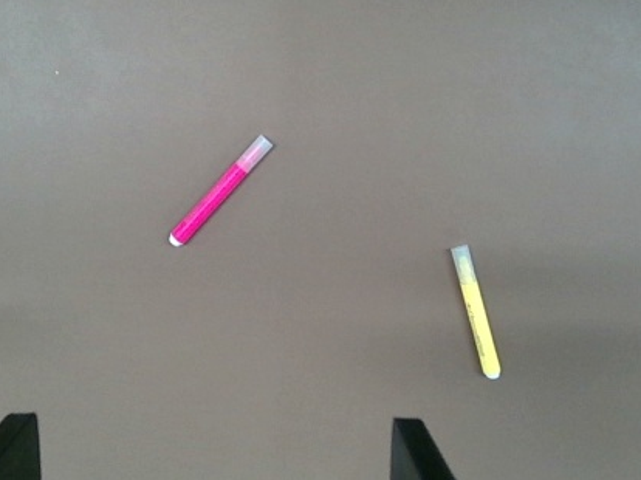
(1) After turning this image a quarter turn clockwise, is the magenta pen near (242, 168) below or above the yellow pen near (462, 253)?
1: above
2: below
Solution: 1
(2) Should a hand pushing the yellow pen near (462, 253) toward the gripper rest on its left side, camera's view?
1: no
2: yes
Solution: 1
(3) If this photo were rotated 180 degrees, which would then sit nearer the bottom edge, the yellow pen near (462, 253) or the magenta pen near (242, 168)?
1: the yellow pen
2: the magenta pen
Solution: 2
